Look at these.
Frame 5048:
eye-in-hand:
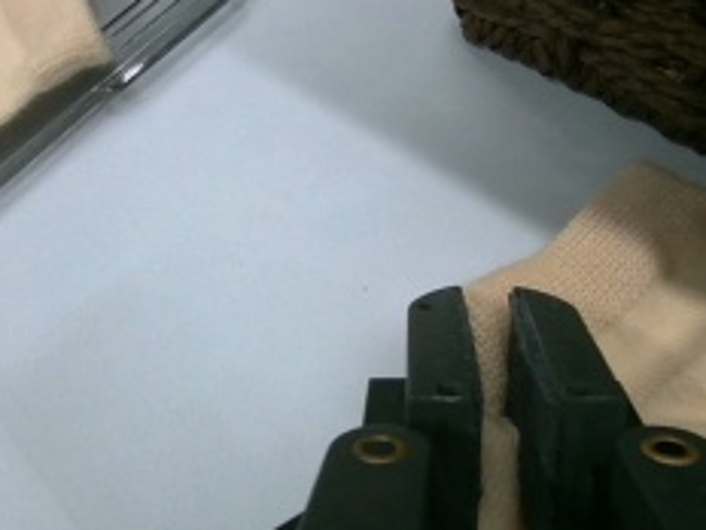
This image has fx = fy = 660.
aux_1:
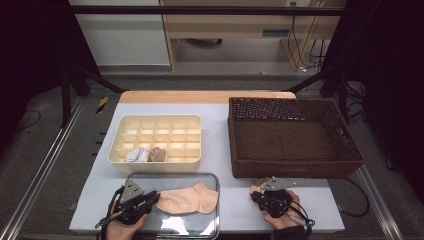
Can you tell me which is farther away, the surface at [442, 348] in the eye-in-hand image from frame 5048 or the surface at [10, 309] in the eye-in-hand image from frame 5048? surface at [10, 309] in the eye-in-hand image from frame 5048
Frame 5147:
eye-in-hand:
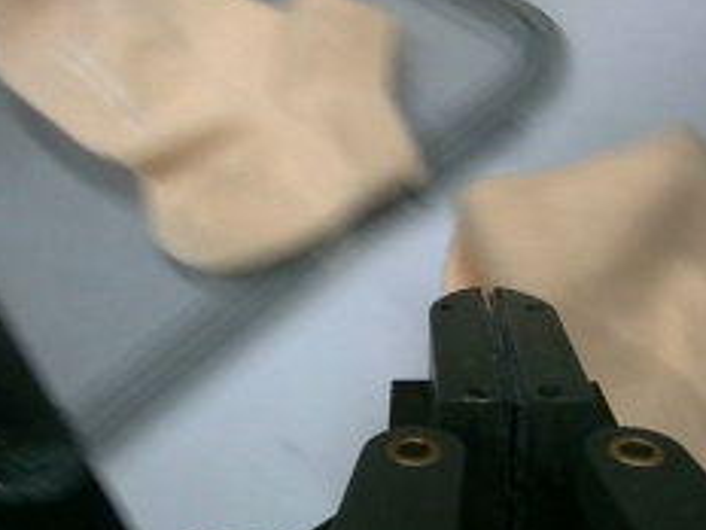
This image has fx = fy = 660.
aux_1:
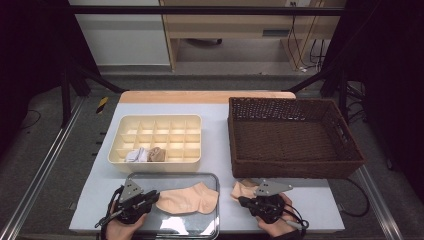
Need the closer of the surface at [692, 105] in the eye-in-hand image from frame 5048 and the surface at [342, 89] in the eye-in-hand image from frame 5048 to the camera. surface at [692, 105] in the eye-in-hand image from frame 5048
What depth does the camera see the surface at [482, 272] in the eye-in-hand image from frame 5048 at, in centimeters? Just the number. 12.3
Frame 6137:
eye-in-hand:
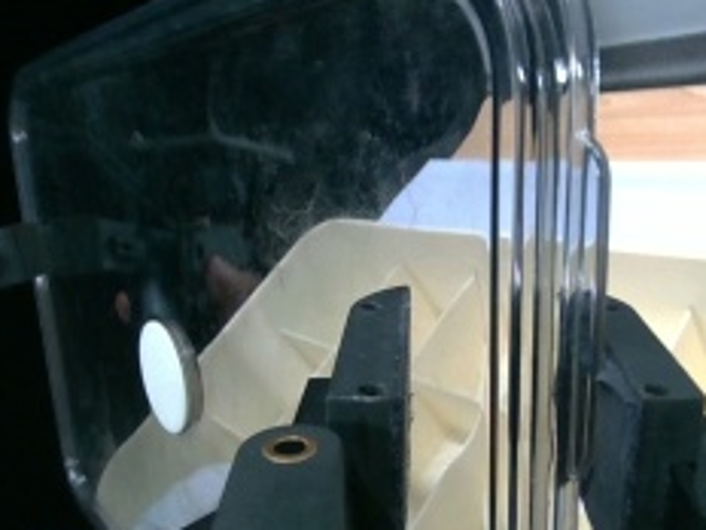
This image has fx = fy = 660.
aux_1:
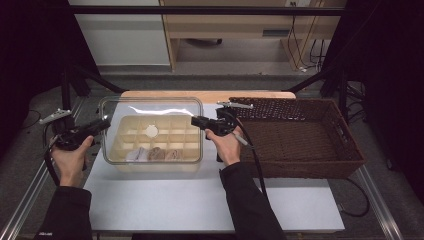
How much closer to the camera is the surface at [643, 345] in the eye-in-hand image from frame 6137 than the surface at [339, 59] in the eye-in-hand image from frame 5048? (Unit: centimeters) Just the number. 7.3
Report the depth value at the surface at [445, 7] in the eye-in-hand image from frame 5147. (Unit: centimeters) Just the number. 22.2
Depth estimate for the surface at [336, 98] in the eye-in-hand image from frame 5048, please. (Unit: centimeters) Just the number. 15.0
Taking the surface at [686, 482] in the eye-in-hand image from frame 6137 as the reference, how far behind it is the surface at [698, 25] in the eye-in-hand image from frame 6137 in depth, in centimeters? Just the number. 131.4
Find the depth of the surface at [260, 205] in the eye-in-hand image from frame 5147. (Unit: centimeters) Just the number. 17.6
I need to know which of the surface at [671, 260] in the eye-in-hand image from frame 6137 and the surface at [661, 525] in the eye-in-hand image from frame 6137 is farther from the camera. surface at [671, 260] in the eye-in-hand image from frame 6137
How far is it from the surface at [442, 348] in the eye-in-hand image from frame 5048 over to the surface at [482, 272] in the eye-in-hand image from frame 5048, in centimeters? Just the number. 4.4
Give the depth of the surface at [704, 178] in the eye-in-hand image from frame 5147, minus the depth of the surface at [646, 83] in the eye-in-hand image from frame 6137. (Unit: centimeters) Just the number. -137.3
